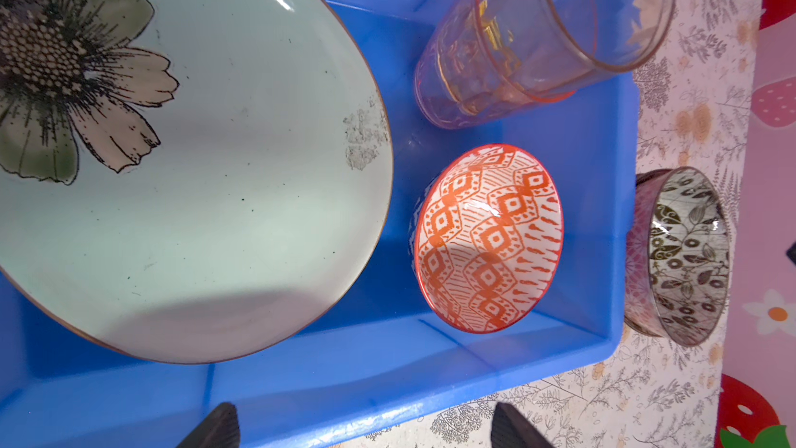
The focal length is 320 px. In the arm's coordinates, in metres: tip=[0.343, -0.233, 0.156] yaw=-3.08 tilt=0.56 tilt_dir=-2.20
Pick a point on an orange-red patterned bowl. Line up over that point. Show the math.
Orange-red patterned bowl: pixel (487, 241)
Spot straight below the gripper: (298, 323)
Offset right in the picture ≈ 0.157 m
Offset up in the picture ≈ 0.039 m
Picture right, in the arm's axes = (cos(yaw), sin(yaw)) = (cos(-3.08), sin(-3.08)) = (-0.998, -0.062)
Picture up, in the arm's axes = (-sin(yaw), cos(yaw)) = (0.062, -0.998)
Move = offset right × picture right + offset up × picture up = 0.157 × (-0.998, -0.062) + 0.039 × (0.062, -0.998) = (-0.154, -0.049) m
Target = tip + move = (0.343, -0.233) + (-0.154, -0.049) = (0.189, -0.282) m
Distance to move = √((-0.154)² + (-0.049)²) = 0.162 m
Lined up to begin with (within 0.02 m)? 0.162 ≥ 0.02, so no
